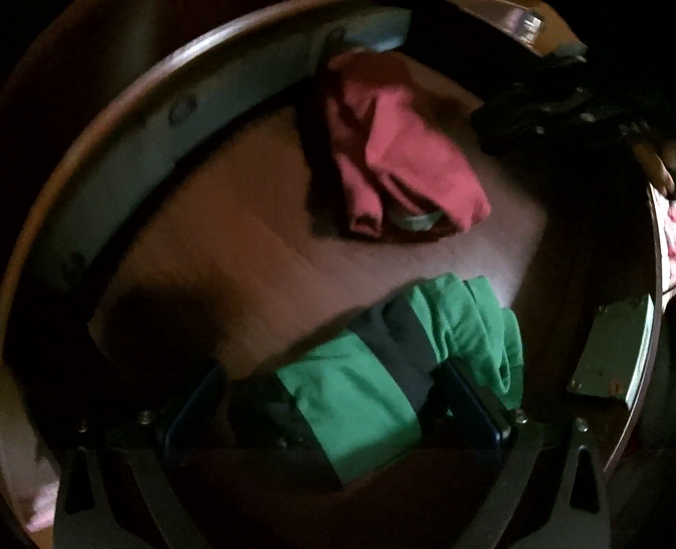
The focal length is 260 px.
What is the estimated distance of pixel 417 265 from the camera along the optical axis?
0.148 metres

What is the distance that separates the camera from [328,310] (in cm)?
14.3

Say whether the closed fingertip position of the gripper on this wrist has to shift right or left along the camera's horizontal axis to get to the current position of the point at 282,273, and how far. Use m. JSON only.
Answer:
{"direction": "left", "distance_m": 0.027}

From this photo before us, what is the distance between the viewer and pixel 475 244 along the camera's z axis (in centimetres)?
15.1

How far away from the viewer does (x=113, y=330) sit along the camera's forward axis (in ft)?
0.457

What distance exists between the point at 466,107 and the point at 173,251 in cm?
27.4

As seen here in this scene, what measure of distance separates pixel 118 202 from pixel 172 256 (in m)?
0.067

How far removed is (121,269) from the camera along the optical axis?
14.8 centimetres

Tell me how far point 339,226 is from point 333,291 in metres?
0.039

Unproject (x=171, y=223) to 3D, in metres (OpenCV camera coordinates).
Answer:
(-0.111, -0.045, 0.154)

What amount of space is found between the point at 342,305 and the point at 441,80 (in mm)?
247

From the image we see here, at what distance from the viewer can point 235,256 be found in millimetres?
149

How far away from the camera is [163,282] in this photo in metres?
0.146

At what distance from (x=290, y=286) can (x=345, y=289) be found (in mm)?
31

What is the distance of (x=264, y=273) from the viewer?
14.7 cm

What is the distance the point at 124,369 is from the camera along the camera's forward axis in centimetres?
13.3

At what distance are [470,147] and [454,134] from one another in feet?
0.055

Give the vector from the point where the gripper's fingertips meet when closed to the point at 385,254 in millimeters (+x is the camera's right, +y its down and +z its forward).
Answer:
(32, -54, 19)

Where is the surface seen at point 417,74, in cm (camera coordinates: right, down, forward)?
(8.6, -21.2, 18.2)

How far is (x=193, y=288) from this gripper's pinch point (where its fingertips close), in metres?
0.093

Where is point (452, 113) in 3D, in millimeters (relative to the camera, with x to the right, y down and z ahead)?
(107, -154, 174)
